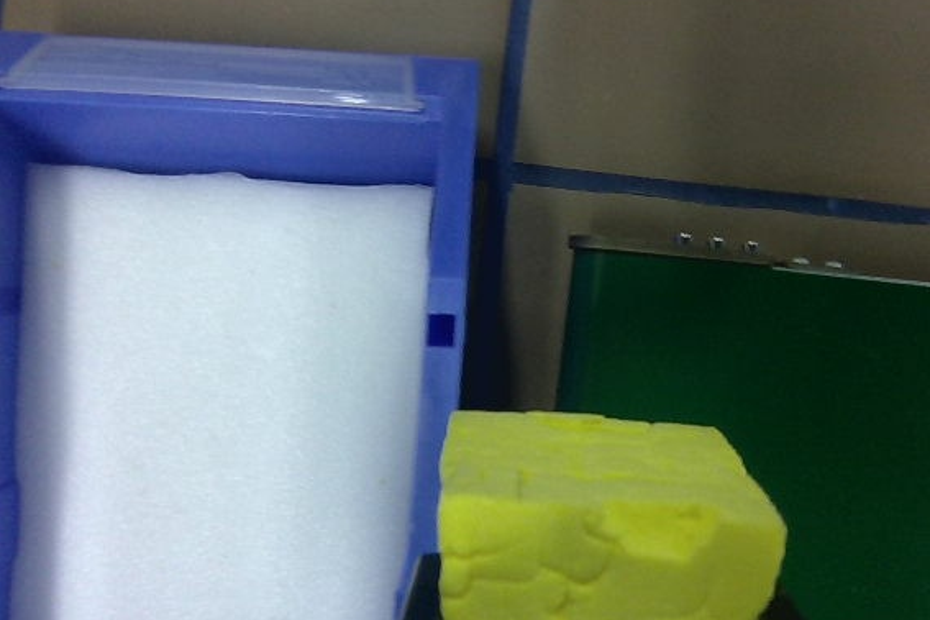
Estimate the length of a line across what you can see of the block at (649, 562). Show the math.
Actual size ≈ 5.7 cm
Endpoints: (443, 562), (779, 562)
Size in pixels = 779 - 443 = 336 px
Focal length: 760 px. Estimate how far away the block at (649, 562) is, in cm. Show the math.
Depth = focal length × actual size / size in pixels = 760 × 5.7 / 336 = 12.9 cm
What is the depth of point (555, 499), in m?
0.13
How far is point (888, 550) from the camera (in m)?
0.32
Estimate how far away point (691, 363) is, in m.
0.31
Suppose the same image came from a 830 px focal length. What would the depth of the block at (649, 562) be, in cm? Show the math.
Depth = focal length × actual size / size in pixels = 830 × 5.7 / 336 = 14.1 cm
